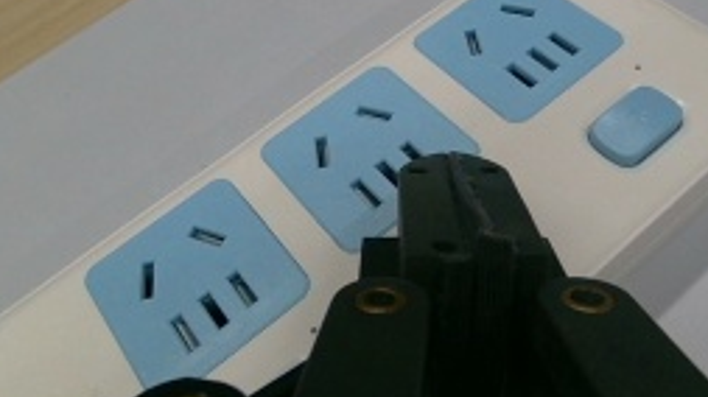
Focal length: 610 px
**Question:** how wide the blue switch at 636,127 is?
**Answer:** 1.2 cm

